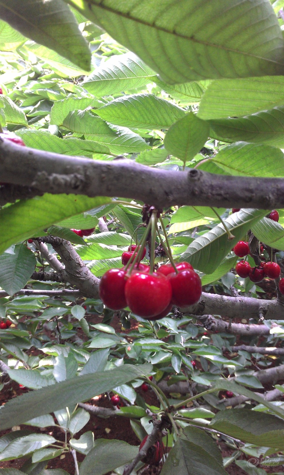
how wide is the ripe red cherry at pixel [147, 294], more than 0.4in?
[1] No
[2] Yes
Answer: 2
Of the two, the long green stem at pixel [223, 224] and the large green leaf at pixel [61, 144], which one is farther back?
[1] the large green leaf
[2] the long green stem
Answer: 1
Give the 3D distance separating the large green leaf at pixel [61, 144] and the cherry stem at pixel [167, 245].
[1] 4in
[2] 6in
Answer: 1
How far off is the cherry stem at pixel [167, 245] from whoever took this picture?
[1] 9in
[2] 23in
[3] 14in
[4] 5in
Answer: 1
